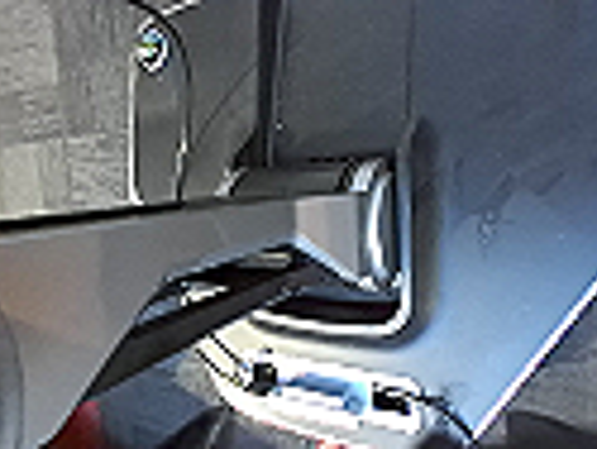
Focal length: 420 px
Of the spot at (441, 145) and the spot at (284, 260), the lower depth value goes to the spot at (284, 260).
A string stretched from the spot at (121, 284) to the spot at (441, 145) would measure 33.6 centimeters.
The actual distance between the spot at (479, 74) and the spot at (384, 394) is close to 34.1 centimeters.
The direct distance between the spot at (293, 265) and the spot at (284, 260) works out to 1.8 centimeters.
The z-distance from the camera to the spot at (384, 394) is 44.7 centimeters.
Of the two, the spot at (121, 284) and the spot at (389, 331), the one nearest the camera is the spot at (121, 284).
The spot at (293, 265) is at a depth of 33.2 centimeters.
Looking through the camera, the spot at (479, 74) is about 39.8 centimeters away.
